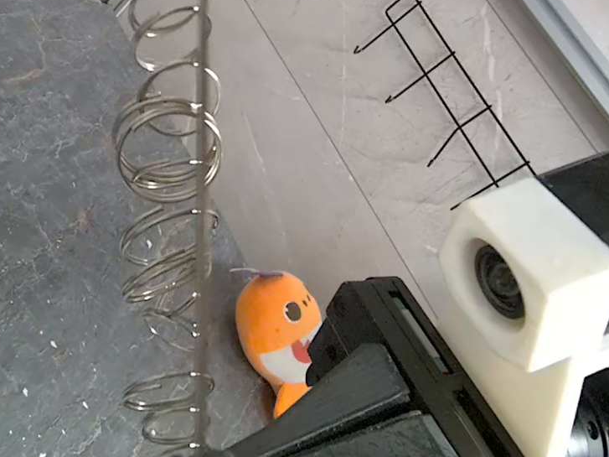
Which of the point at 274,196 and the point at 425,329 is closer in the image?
the point at 425,329

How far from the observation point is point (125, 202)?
2.149 feet

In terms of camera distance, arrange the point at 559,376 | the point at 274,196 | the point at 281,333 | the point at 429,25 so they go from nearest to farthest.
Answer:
the point at 559,376
the point at 281,333
the point at 429,25
the point at 274,196

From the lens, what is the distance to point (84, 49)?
2.393 ft

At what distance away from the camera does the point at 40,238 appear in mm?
521

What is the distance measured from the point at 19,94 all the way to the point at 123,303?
254mm

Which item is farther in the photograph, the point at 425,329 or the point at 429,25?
the point at 429,25

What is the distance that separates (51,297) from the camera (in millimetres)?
501

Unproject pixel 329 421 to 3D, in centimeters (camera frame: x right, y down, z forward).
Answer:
(0.5, 5.2, 17.7)

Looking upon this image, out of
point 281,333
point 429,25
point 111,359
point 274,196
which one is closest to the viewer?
point 111,359

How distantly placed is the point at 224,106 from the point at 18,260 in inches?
18.18

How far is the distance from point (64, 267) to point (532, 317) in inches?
19.07

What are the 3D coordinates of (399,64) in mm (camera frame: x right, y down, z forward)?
(118, -208, 768)

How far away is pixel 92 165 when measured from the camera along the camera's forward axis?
636 mm

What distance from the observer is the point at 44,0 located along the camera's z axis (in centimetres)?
70.6

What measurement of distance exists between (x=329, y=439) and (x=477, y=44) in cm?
64.9

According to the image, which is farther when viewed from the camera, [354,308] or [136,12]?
[136,12]

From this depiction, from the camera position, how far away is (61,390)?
1.533ft

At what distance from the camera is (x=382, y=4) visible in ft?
2.502

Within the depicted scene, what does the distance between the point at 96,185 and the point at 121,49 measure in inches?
11.23

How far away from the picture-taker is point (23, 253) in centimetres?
49.6

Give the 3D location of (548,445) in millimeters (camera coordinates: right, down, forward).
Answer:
(66, 56, 183)

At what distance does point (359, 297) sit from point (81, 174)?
0.493 meters
